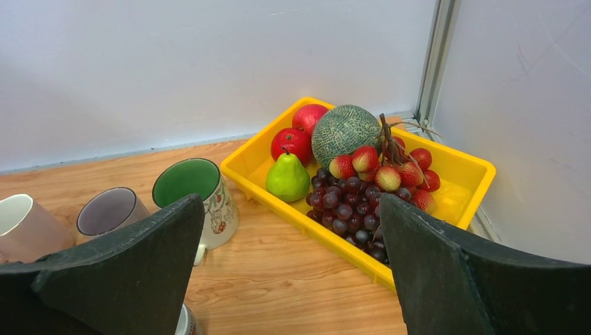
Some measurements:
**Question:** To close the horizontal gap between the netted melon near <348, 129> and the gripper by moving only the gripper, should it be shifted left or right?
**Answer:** Right.

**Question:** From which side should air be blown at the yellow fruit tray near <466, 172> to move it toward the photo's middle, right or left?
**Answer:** Right.

